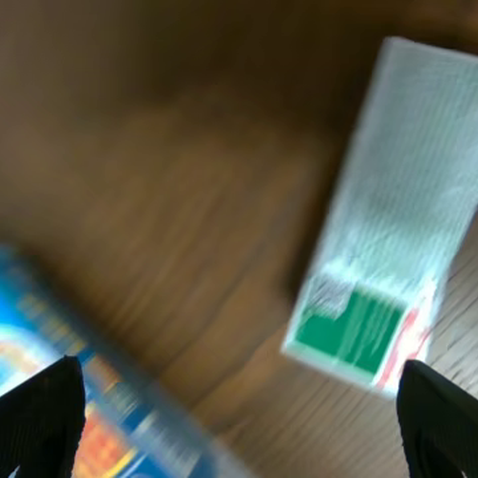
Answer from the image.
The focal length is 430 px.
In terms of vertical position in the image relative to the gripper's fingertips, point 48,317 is further up.
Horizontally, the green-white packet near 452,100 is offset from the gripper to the right.
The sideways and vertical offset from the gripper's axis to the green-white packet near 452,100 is 6.7 centimeters to the right and 5.4 centimeters up.
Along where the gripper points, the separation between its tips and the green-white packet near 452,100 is 7.1 centimeters.
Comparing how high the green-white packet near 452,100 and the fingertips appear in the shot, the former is higher.
